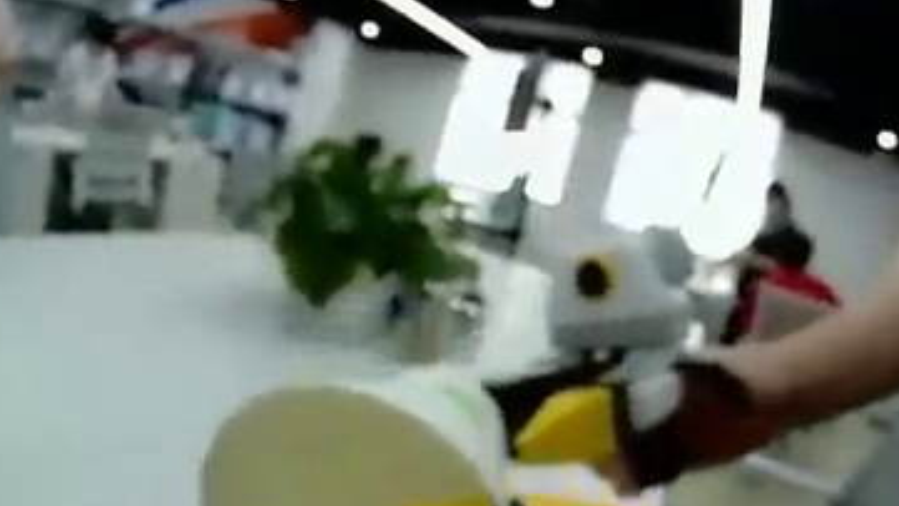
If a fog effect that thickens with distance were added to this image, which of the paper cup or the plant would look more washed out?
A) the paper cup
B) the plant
B)

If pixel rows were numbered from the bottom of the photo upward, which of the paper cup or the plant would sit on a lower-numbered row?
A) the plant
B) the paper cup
B)

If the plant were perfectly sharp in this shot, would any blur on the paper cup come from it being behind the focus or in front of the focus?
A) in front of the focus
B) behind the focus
A)

